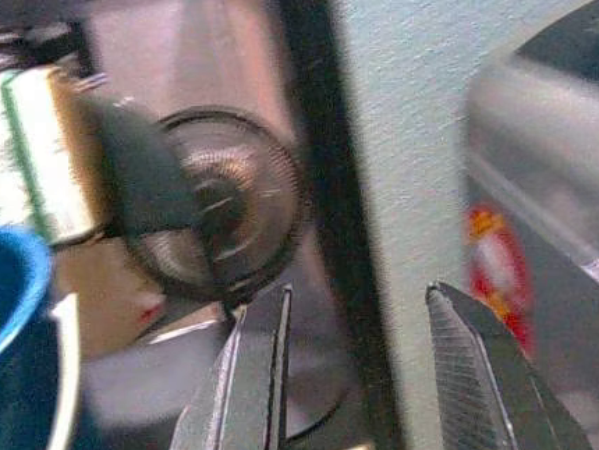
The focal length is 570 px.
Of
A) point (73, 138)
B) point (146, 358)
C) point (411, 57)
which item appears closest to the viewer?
point (411, 57)

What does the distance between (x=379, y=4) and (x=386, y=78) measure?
0.05 meters

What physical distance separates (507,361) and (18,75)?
568 millimetres

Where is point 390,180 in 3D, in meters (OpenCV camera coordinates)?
(0.071, -0.035, 0.441)

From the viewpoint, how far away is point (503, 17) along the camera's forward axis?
41.0 centimetres

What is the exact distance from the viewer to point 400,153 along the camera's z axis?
434mm

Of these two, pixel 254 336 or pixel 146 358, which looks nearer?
pixel 254 336

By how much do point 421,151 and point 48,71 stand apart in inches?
14.35

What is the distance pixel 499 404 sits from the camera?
0.07m

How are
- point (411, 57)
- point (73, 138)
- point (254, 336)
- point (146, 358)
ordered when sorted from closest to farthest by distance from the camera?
1. point (254, 336)
2. point (411, 57)
3. point (73, 138)
4. point (146, 358)

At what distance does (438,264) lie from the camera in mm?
481

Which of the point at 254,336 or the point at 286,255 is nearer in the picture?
the point at 254,336

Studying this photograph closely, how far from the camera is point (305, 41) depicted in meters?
0.40

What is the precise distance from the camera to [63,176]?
0.56 m

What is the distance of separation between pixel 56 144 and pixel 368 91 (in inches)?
12.66

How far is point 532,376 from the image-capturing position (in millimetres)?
77

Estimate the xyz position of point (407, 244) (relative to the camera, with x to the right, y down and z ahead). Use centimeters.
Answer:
(8.9, 1.6, 46.7)

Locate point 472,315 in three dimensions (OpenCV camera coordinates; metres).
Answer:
(0.028, 0.014, 0.089)

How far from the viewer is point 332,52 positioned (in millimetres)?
401

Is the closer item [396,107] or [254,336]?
[254,336]

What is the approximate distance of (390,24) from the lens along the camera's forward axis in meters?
0.40

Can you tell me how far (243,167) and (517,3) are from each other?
60.1 cm

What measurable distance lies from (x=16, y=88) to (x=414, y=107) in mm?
373
